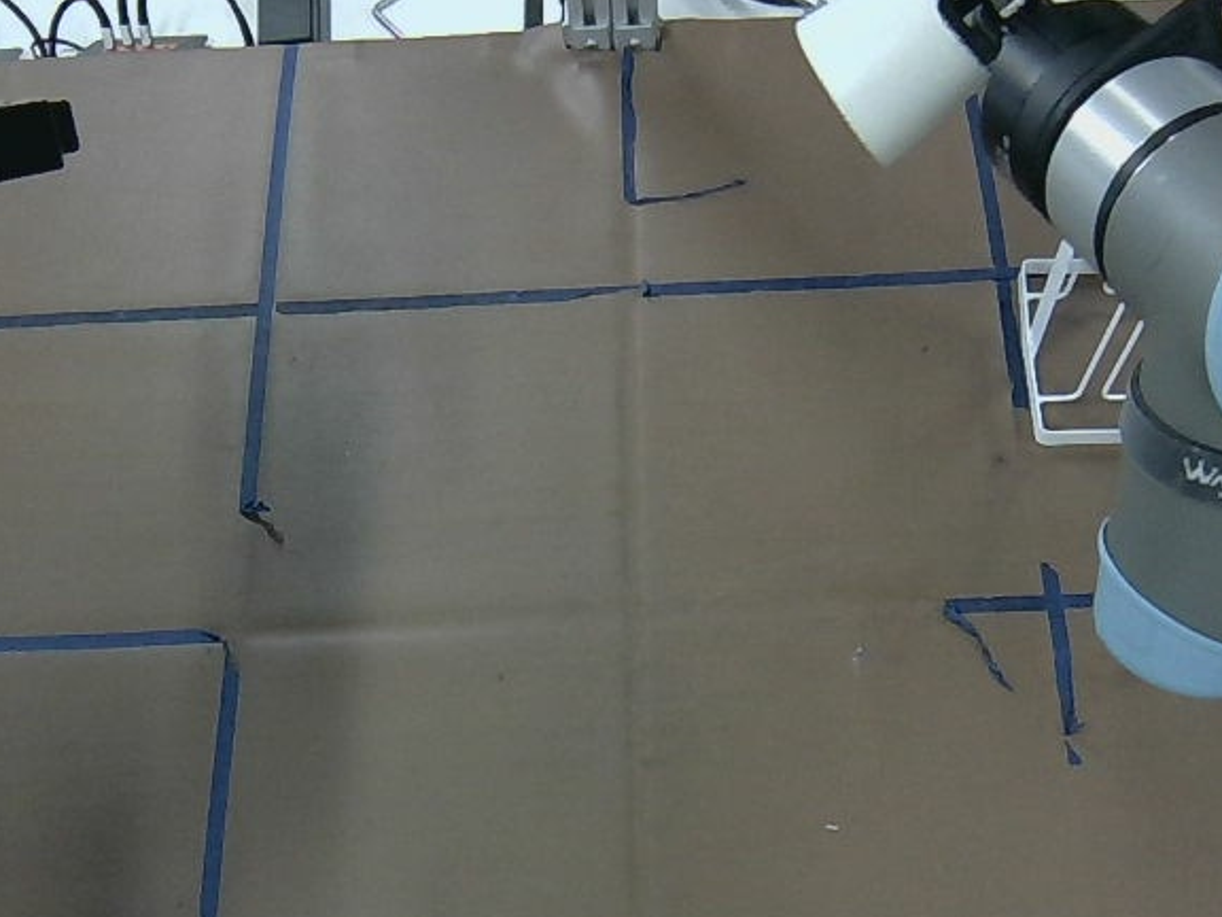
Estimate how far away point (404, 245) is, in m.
1.00
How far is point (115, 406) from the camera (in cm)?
97.4
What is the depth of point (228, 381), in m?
0.97
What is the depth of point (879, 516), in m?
0.91
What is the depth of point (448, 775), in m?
0.85
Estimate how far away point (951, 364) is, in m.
0.94
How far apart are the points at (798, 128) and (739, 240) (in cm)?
10.6
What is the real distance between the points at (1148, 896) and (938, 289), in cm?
41.4
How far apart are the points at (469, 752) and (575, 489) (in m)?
0.18
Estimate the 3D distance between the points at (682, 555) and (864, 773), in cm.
17.4
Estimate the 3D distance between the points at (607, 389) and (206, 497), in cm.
26.4
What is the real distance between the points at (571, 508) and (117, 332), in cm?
33.8
